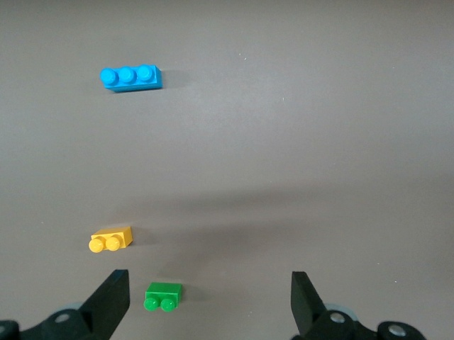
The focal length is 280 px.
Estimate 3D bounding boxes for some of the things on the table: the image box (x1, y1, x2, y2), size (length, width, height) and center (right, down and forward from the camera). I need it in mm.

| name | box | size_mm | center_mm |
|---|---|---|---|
| blue toy brick | [100, 64, 162, 92] | [97, 36, 54] | [-165, -160, 492] |
| yellow toy brick | [89, 226, 133, 253] | [70, 32, 55] | [-219, 130, 523] |
| green toy brick | [143, 282, 182, 312] | [64, 32, 55] | [-123, 245, 533] |

